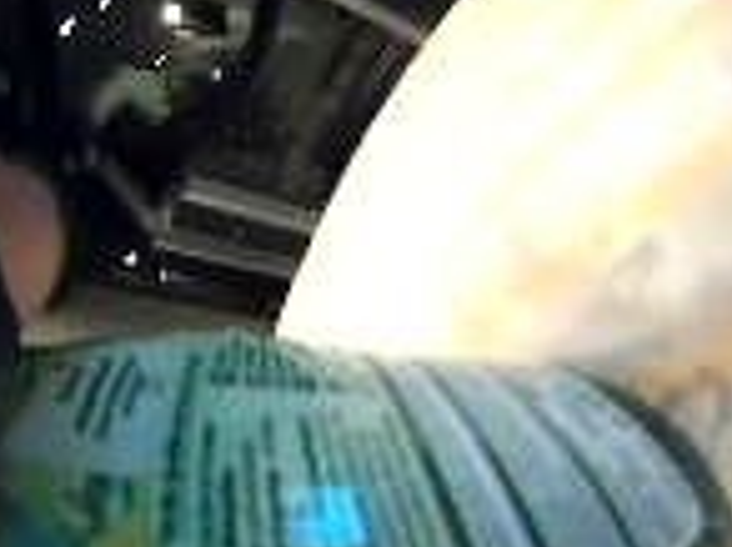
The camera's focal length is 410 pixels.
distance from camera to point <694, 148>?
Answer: About 0.103m.
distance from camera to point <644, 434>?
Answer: About 0.089m.
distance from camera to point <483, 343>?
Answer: About 0.180m.
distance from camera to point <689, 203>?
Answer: About 0.102m.
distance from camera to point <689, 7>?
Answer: About 0.113m.
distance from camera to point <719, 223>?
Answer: About 0.090m.
